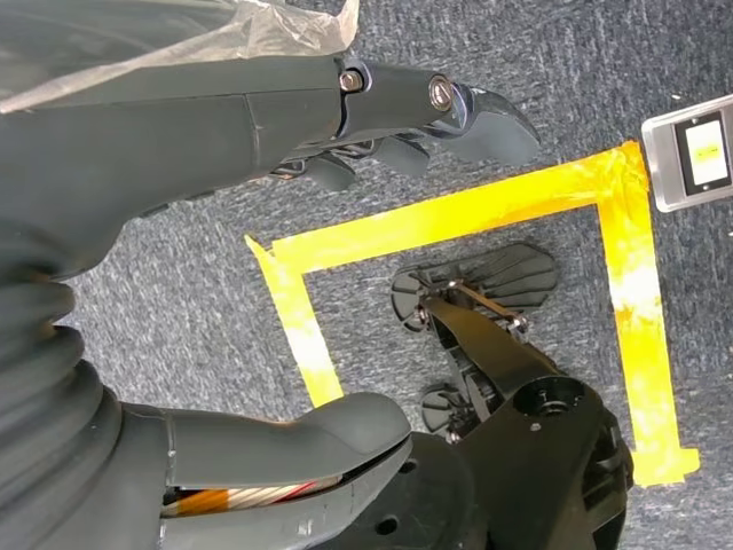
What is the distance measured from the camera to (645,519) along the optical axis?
0.77m

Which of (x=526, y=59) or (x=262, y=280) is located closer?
(x=526, y=59)

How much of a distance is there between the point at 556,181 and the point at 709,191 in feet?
0.62

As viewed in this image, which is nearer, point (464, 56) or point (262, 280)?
point (464, 56)

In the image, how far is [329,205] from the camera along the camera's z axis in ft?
2.48

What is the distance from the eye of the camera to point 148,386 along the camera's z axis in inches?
38.04

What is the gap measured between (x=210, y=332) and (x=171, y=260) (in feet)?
0.46

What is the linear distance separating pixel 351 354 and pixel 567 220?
40.1 cm

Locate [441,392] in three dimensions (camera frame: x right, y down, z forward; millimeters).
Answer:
(122, 189, 791)

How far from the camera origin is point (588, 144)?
0.62 meters

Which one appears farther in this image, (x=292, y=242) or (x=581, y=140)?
(x=292, y=242)

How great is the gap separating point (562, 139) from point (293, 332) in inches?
20.13

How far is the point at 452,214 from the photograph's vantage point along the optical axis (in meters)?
0.70

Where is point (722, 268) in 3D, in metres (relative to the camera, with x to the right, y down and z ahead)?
(0.472, -0.009, 0.618)

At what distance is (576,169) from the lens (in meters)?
0.63

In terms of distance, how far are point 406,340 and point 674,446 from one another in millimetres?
441

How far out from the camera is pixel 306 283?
804 millimetres

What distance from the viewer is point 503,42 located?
60.9cm

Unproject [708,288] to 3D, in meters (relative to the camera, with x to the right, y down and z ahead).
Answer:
(0.461, 0.018, 0.630)

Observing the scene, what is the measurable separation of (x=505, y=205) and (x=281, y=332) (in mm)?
425

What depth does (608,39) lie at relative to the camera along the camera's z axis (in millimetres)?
575
